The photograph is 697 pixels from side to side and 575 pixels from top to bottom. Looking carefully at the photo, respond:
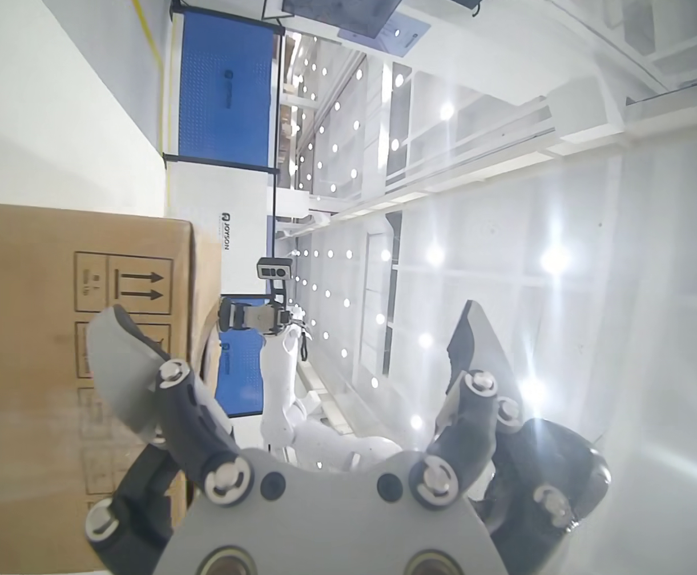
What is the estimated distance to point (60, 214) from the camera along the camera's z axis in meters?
0.127

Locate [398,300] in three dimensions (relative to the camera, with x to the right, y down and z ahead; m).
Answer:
(0.985, 0.260, 5.450)

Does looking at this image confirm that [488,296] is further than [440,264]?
No

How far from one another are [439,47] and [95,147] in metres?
3.921

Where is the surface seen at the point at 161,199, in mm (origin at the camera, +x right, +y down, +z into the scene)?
(-457, -216, 637)

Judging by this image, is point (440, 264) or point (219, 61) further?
point (440, 264)

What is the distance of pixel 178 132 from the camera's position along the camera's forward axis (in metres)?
2.553

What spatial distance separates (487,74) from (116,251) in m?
4.455

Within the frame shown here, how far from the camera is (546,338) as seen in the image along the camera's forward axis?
3811mm

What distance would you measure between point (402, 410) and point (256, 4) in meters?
6.163

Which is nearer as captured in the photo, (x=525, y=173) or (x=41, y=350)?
(x=41, y=350)

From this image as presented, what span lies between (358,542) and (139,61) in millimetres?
2918

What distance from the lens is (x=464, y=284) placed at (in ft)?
14.663

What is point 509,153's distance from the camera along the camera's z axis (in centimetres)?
392.5

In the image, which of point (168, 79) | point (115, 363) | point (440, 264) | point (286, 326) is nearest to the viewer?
point (115, 363)

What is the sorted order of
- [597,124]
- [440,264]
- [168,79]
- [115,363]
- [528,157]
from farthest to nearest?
[440,264], [528,157], [597,124], [168,79], [115,363]

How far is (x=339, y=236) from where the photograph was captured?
22.234ft

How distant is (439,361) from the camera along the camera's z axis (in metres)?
4.704

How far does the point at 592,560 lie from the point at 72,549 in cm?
445.1

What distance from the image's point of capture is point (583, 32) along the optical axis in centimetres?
293.1

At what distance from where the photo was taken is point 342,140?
6.303 meters

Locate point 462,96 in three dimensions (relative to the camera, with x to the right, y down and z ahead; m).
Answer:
(1.684, -2.822, 4.067)

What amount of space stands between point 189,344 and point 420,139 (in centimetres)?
545.3
